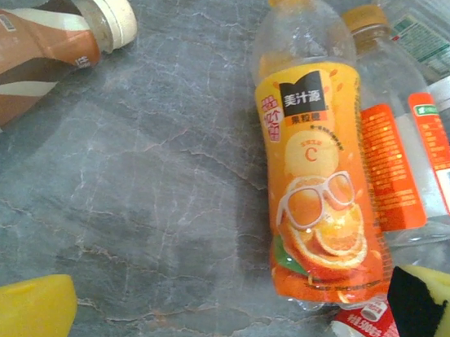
Zoomed in at the bottom of this image and scrolling up, which of the orange cap @ (x=363, y=16) or the orange juice bottle @ (x=329, y=255) comes into view first?
The orange juice bottle.
In the picture, is moving to the orange cap @ (x=363, y=16) from the centre a move towards or away from the right edge?
Towards.
